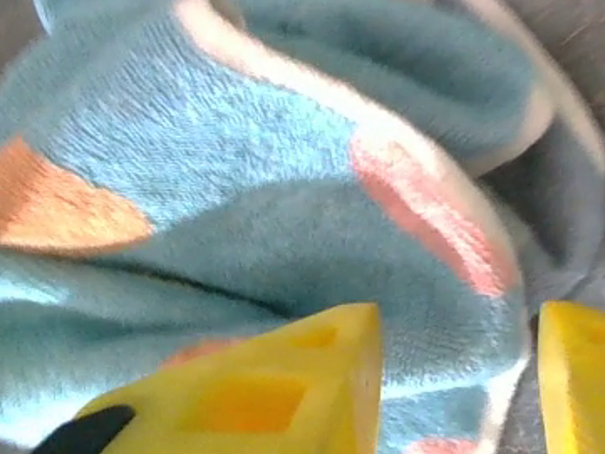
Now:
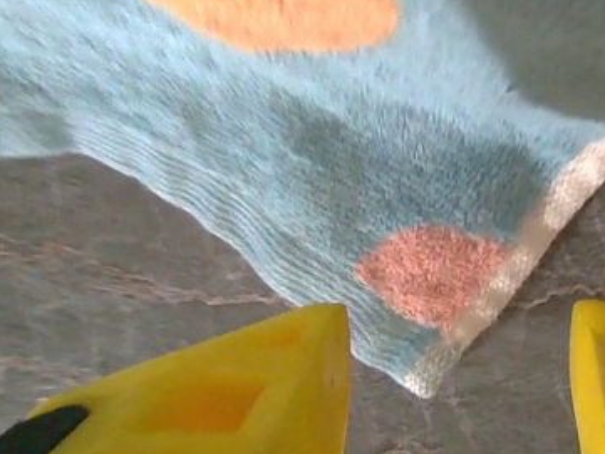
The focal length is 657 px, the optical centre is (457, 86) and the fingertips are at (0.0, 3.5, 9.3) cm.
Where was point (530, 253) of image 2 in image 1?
[491, 441]
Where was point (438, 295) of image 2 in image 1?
out of view
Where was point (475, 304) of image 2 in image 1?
out of view
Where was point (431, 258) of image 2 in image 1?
out of view
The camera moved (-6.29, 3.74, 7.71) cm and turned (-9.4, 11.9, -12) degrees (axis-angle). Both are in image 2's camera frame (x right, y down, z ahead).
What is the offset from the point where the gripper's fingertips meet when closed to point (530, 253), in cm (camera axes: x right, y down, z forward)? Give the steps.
Match in image 1: (491, 441)
Lens distortion: small
Corrected for the turn = (491, 441) rotated by (9.4, -11.9, 12) degrees = (296, 304)
Parallax in x = 296 − 530 = -234 px
Pixels from centre = 296 − 457 = -161 px
Depth = (focal length × move right − pixels from centre × move ahead) / parallax = (657 × (-6.29) − (-161) × 7.71) / (-234) = (-4132.53 − (-1241.31)) / (-234) = -2891.22 / (-234) = 12.4 cm
Right of the camera = (x − centre x) × depth / focal length = (530 − 457) × 12.4 / 657 = 1.4 cm
Down from the camera = (y − centre y) × depth / focal length = (253 − 86) × 12.4 / 657 = 3.2 cm
From the fingertips = (right, down, depth) − fingertips = (1.4, 3.2, 12.4) − (0.0, 3.5, 9.3) = (1.4, -0.3, 3.1) cm
Is that point where the fingertips would close? no
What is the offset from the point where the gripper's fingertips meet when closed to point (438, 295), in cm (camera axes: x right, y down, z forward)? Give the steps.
Match in image 1: out of view, so can't triangulate
Depth by eye ≈ 12.4 cm
Right of the camera = (x − centre x) × depth / focal length = (438 − 457) × 12.4 / 657 = -0.4 cm
Down from the camera = (y − centre y) × depth / focal length = (295 − 86) × 12.4 / 657 = 3.9 cm
From the fingertips = (right, down, depth) − fingertips = (-0.4, 3.9, 12.4) − (0.0, 3.5, 9.3) = (-0.4, 0.4, 3.1) cm
Is that point where the fingertips would close? no
